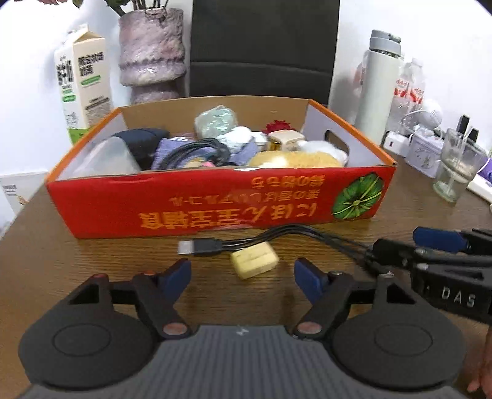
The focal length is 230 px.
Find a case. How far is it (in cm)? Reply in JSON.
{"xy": [254, 260], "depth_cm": 17.0}
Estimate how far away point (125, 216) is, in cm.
17.2
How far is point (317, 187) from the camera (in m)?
0.181
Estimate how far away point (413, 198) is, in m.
0.267
